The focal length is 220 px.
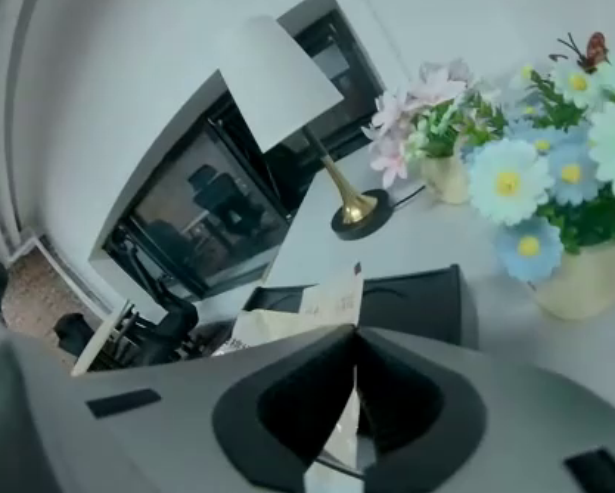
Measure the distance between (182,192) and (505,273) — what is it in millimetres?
2075

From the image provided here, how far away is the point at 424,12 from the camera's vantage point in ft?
1.431

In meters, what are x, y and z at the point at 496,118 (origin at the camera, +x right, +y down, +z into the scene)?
(0.131, -0.088, 0.105)

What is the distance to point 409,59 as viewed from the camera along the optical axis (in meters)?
0.566

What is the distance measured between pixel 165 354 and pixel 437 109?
185.9cm

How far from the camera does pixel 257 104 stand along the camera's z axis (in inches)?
10.60

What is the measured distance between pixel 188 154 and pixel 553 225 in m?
1.852

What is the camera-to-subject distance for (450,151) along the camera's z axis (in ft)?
0.727

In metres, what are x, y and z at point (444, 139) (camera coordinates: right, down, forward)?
(0.158, -0.124, 0.208)

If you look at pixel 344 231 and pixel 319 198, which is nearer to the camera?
pixel 344 231

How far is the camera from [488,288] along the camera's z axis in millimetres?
174

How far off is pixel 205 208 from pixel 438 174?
190.5 centimetres

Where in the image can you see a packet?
(331, 484)

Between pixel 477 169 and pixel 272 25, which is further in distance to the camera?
pixel 272 25

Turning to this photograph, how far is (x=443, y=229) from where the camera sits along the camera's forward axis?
0.266 metres

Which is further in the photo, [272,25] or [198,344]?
[198,344]

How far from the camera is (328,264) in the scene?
38.7cm

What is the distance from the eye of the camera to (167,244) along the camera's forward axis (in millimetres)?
2249
